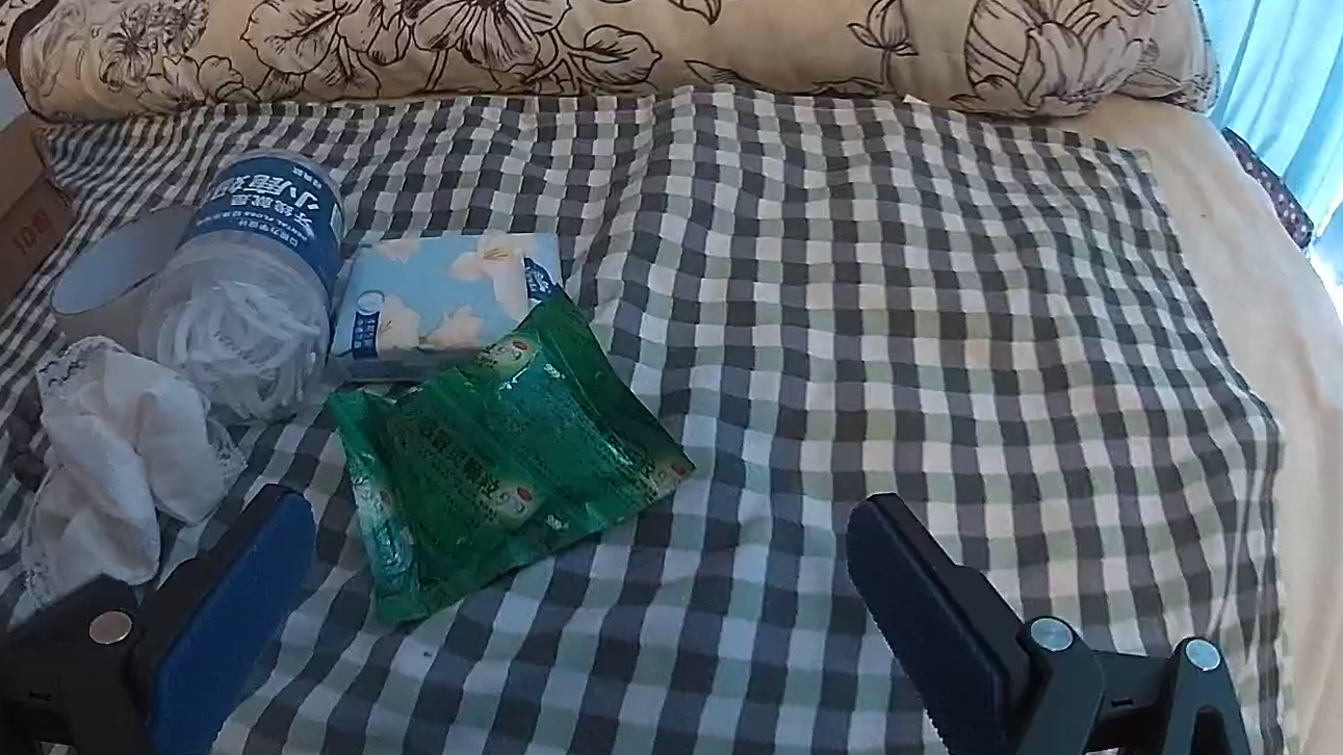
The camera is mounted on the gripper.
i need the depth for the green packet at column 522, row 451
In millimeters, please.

Approximately 165 mm.

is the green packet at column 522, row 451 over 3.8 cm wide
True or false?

true

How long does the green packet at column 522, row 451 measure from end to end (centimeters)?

That's around 8.1 cm.

